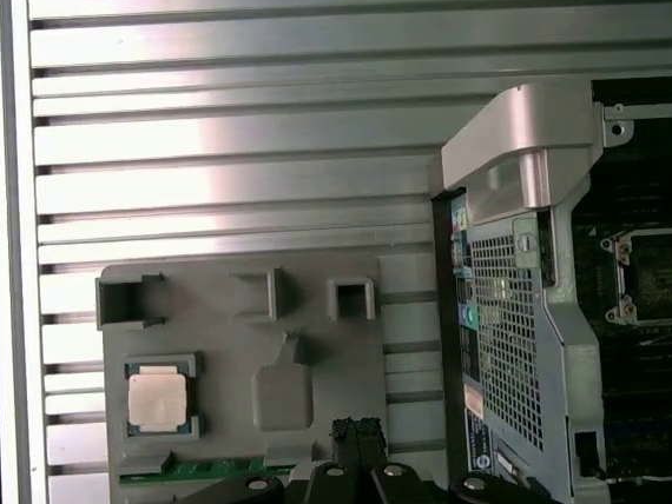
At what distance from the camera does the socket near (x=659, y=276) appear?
36.3 centimetres
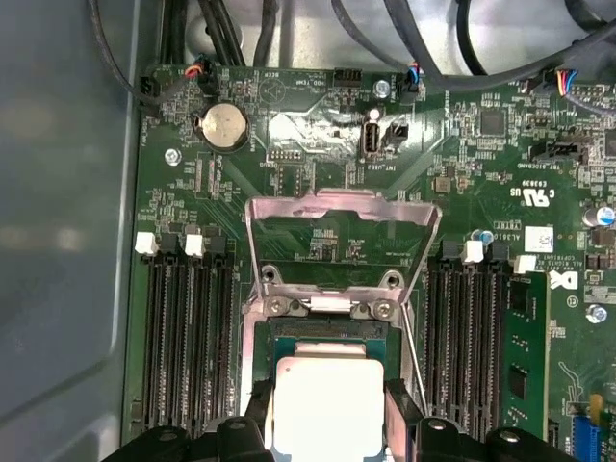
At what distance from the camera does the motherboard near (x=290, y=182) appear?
17.4 centimetres
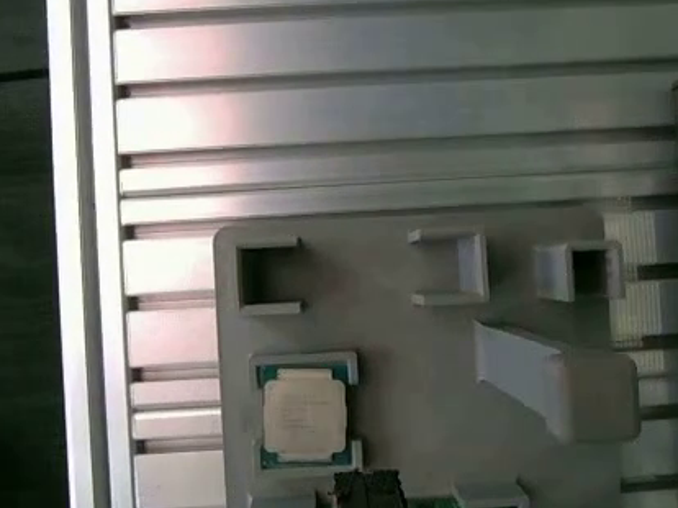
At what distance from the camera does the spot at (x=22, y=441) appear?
116.8 centimetres
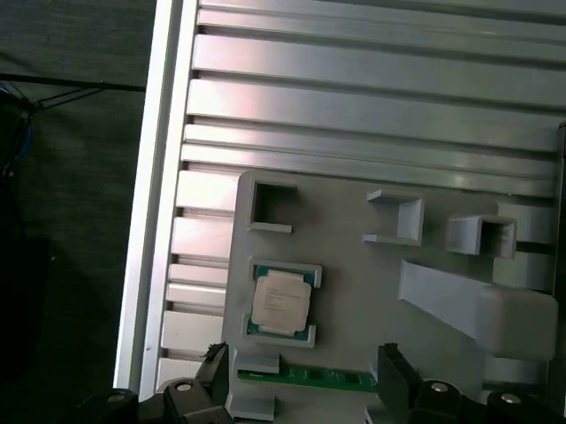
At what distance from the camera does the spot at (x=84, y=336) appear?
111.6 centimetres
